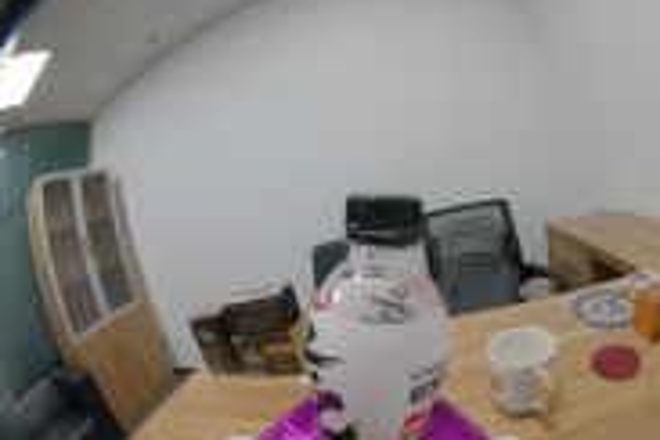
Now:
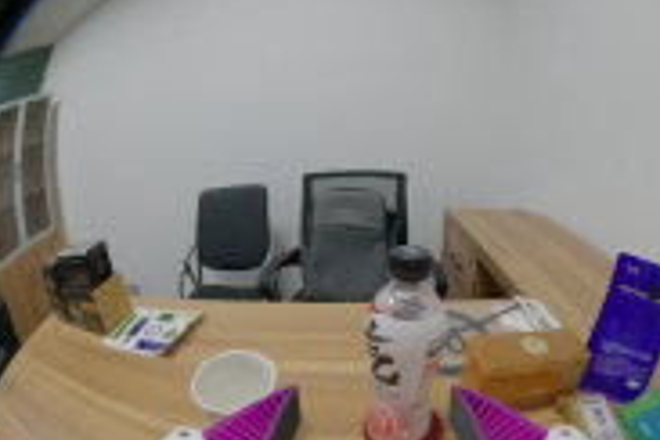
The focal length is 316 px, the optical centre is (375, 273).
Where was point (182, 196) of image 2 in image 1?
[289, 256]
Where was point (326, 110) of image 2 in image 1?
[415, 154]
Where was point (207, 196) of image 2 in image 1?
[320, 250]
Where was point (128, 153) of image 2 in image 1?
[219, 221]
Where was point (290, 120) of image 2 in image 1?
[384, 170]
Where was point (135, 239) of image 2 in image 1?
hidden
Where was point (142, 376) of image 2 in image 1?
hidden
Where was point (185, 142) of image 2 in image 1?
[283, 204]
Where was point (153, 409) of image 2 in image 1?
hidden
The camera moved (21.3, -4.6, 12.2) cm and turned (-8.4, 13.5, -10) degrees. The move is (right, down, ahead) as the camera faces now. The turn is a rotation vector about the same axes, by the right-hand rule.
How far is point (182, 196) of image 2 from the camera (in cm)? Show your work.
Same point in image 1: (289, 256)
Lens distortion: too large to triangulate
Depth ≈ 148.0 cm
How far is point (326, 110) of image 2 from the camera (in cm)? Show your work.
Same point in image 1: (415, 154)
Lens distortion: too large to triangulate
Depth ≈ 137.6 cm
